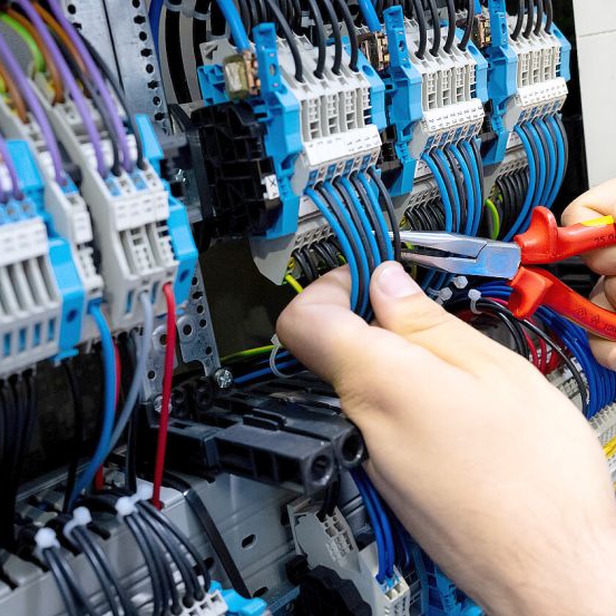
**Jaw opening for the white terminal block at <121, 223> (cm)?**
2.9 cm.

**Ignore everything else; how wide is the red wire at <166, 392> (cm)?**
0.4 cm.

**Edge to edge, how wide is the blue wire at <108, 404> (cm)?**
0.4 cm.

